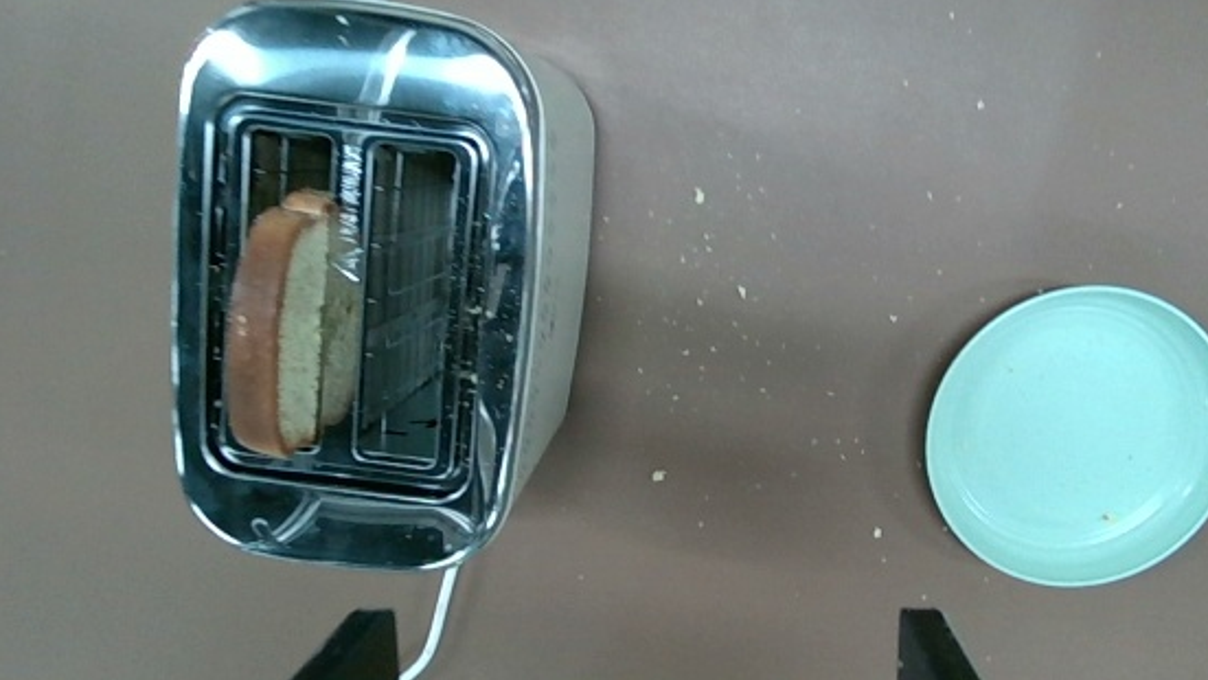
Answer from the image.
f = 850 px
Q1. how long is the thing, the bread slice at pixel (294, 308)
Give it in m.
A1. Measured along its longest side, the bread slice at pixel (294, 308) is about 0.105 m.

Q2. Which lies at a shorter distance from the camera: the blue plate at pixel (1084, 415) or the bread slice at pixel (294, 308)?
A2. The nearer to the camera, of the blue plate at pixel (1084, 415) and the bread slice at pixel (294, 308), is the bread slice.

